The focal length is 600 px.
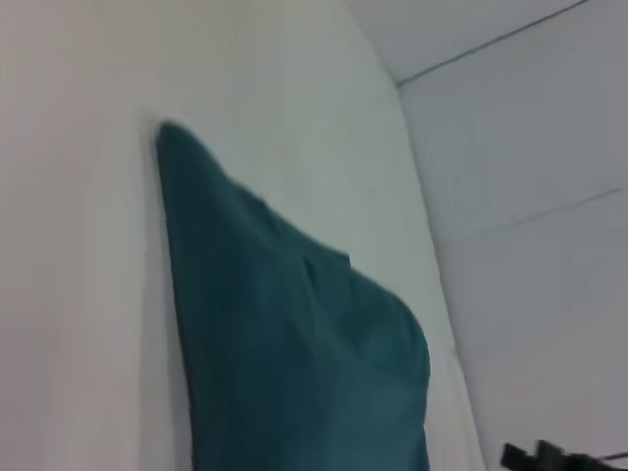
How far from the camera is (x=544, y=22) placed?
1.117m

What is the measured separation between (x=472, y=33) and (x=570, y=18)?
0.172 metres

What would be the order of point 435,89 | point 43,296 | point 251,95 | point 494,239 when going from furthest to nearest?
1. point 435,89
2. point 494,239
3. point 251,95
4. point 43,296

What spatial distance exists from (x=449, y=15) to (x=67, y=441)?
1.042 metres

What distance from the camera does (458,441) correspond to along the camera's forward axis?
0.762 metres

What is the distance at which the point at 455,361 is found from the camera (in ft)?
2.959

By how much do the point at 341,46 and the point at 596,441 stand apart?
652mm

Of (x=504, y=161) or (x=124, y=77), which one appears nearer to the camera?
(x=124, y=77)

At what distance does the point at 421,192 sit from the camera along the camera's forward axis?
1105 millimetres

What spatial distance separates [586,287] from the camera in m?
0.879

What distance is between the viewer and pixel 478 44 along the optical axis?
115.6 centimetres

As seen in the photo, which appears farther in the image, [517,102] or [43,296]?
[517,102]

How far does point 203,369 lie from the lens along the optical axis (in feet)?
0.999

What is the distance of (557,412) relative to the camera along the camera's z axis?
82.3 cm

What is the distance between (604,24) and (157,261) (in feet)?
3.366

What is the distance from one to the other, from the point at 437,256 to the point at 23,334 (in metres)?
0.865

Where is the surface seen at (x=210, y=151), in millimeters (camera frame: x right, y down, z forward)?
(-67, -61, 414)

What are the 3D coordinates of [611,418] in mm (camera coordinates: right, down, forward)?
(395, 233, 784)

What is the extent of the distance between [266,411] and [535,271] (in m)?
0.736

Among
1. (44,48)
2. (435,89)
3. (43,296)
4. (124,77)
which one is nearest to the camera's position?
(43,296)

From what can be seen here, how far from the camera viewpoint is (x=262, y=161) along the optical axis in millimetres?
491

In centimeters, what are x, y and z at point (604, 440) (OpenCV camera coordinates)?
(38.2, 25.9, 77.6)

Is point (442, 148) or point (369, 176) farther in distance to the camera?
point (442, 148)
